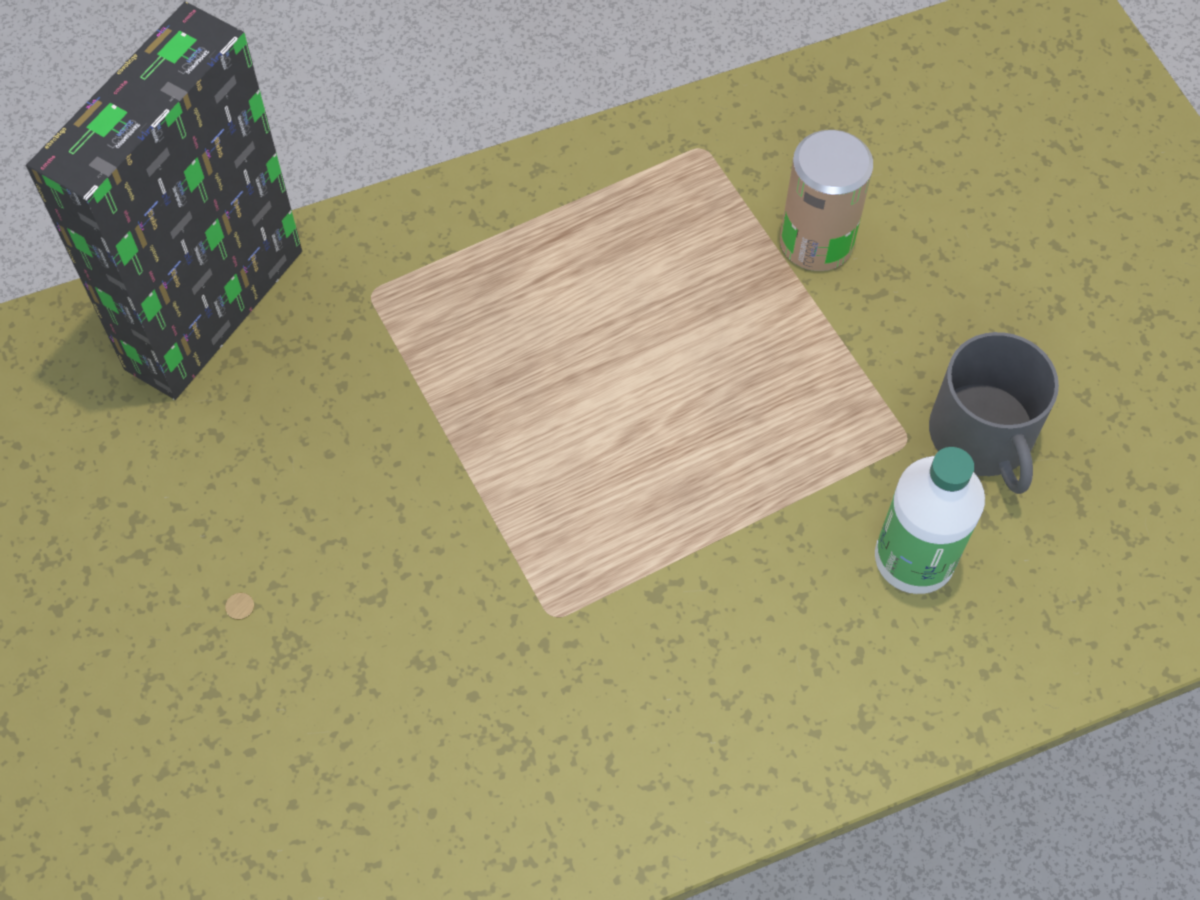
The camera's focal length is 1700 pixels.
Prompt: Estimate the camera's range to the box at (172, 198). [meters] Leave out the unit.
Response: 1.28

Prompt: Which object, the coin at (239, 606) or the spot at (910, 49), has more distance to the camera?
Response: spot at (910, 49)

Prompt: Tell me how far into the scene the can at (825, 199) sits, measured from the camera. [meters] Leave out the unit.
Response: 1.41

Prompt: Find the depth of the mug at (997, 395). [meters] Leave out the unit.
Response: 1.44

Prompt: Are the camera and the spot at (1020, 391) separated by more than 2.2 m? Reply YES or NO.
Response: NO.

